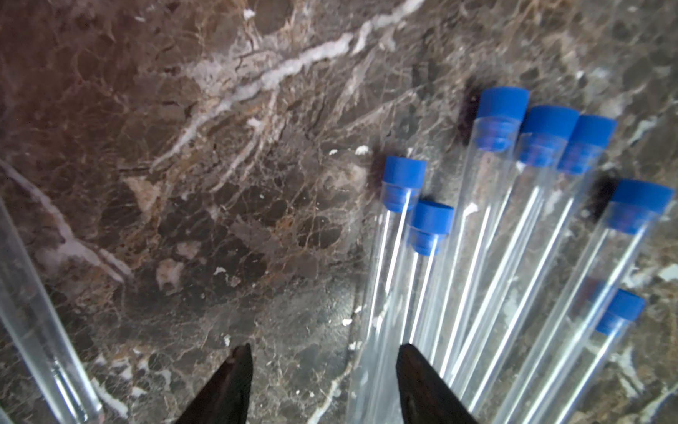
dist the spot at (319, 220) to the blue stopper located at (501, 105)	3.2 inches
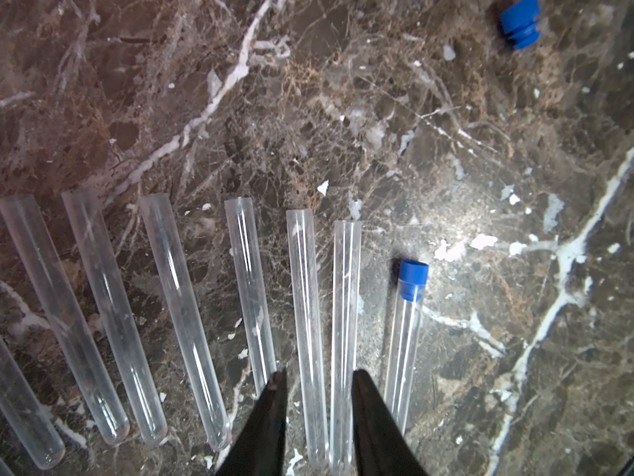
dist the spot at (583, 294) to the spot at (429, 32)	6.7 inches
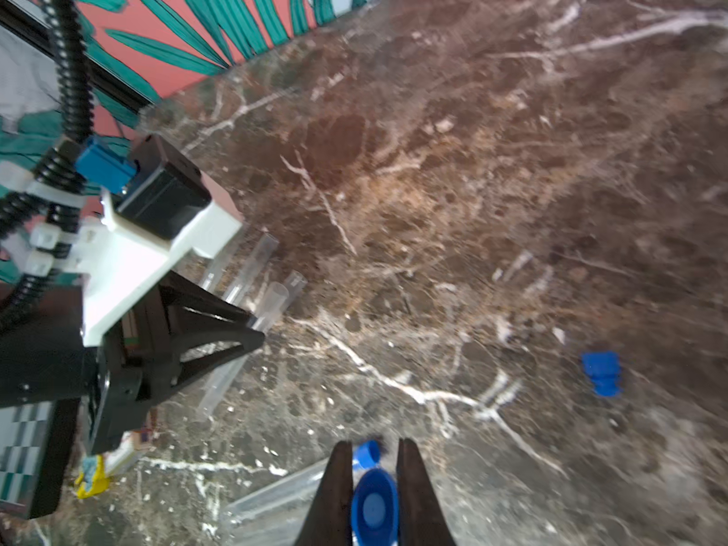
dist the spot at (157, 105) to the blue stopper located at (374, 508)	28.9 inches
